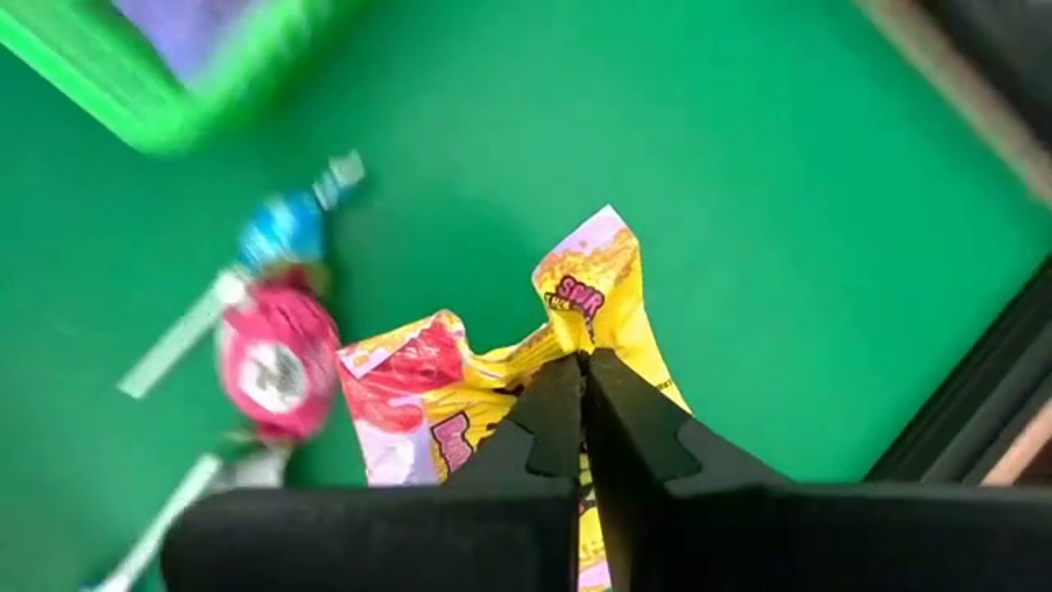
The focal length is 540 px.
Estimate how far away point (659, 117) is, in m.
0.17
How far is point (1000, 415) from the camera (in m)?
0.19
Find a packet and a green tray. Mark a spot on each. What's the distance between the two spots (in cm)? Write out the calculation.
Packet: at (429, 392), depth ≈ 10.0 cm
Green tray: at (71, 38), depth ≈ 10.8 cm
Difference across the image ≈ 10.3 cm
Depth difference = 10.8 − 10.0 = 0.8 cm
Straight-line distance = √(difference across the image² + depth difference²) = √(10.3² + 0.8²) = 10.3 cm
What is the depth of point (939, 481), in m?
0.18
